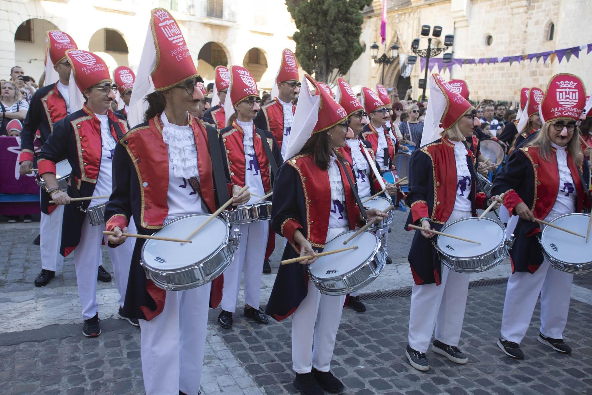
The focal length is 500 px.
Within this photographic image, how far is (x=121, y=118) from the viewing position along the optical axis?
5395mm

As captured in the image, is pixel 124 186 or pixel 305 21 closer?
pixel 124 186

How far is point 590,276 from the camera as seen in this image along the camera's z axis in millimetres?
7164

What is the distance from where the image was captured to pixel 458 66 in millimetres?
27328

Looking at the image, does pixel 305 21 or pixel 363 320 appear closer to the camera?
pixel 363 320

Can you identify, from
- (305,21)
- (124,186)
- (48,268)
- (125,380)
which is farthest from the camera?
(305,21)

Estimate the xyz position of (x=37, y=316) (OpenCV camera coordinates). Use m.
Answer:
(-2.52, 1.16, 4.88)

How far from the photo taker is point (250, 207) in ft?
15.0

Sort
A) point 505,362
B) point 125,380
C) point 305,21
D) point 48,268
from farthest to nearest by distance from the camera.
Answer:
point 305,21, point 48,268, point 505,362, point 125,380

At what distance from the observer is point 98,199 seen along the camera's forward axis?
4.74 meters

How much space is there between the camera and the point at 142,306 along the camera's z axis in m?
3.01

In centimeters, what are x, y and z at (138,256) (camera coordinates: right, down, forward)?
(-96, 36, 306)

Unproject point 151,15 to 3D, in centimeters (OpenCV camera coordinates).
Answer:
(-91, -114, 314)

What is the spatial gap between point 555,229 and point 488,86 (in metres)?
23.9

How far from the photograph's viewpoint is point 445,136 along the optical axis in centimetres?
433

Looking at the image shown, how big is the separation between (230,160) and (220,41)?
29917mm

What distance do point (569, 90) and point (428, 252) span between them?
2027mm

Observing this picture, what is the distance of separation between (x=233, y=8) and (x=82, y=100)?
29947mm

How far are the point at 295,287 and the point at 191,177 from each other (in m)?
1.05

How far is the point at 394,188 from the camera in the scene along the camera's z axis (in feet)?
15.0

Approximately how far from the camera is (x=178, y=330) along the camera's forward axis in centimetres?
314

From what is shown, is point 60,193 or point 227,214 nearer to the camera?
point 227,214

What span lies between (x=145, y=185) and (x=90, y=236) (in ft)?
6.27
